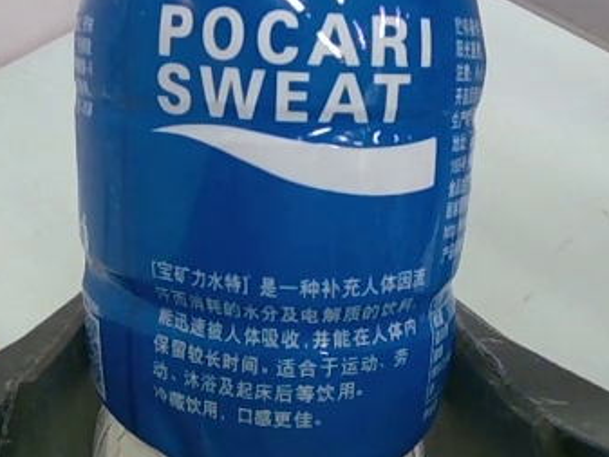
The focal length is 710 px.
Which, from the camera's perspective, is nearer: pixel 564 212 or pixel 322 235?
pixel 322 235

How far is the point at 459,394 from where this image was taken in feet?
0.358

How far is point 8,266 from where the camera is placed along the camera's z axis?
562 millimetres

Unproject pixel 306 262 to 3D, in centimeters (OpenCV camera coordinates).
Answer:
(0.0, 0.5, 9.5)

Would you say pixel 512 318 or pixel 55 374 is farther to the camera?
pixel 512 318

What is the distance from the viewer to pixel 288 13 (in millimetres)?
87

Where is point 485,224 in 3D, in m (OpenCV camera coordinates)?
(0.141, -0.003, 0.557)

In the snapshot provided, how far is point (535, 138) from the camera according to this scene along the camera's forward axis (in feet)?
2.001

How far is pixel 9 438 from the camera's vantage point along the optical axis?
0.272 feet

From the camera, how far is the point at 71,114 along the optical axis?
670mm

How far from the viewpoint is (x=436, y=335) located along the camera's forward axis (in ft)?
0.359

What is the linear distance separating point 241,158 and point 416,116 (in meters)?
0.025

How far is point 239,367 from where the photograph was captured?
9.9cm

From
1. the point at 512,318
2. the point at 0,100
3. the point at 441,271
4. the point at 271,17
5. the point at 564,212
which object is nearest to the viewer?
the point at 271,17

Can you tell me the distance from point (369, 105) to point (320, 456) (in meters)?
0.050

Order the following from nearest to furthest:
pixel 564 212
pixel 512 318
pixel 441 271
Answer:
1. pixel 441 271
2. pixel 512 318
3. pixel 564 212

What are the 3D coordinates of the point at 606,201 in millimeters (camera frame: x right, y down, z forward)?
(237, -22, 563)

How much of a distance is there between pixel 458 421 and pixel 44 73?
69.6 cm

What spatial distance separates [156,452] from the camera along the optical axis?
106 mm

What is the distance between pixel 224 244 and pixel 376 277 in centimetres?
2.2

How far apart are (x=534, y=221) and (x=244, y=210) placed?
1.635 feet

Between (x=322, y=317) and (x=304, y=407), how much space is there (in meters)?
0.013

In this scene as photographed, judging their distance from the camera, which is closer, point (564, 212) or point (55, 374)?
point (55, 374)
